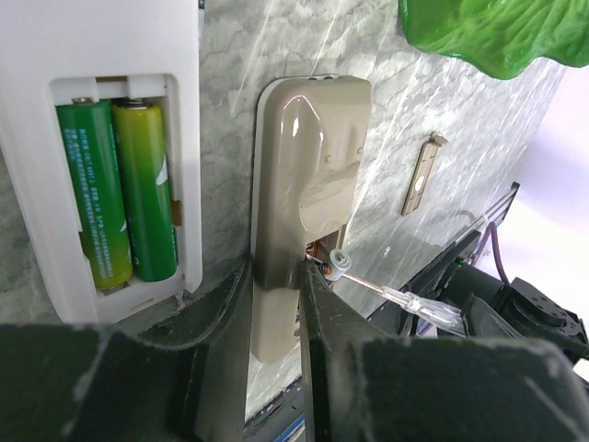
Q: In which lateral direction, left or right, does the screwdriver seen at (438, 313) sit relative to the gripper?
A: right
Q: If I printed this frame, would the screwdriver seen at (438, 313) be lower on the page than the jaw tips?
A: yes
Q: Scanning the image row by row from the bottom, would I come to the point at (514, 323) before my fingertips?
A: yes
